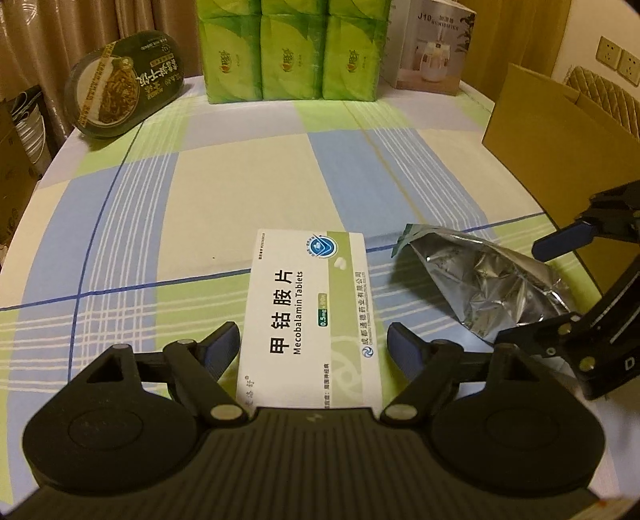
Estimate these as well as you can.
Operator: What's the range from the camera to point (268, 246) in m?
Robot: 0.212 m.
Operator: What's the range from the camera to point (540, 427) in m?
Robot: 0.044 m.
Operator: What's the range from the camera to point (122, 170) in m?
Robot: 0.269 m.
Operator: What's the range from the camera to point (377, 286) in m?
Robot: 0.201 m.
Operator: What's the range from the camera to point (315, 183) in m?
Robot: 0.263 m.
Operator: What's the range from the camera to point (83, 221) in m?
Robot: 0.221 m.
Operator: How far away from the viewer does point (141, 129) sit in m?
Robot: 0.324 m.
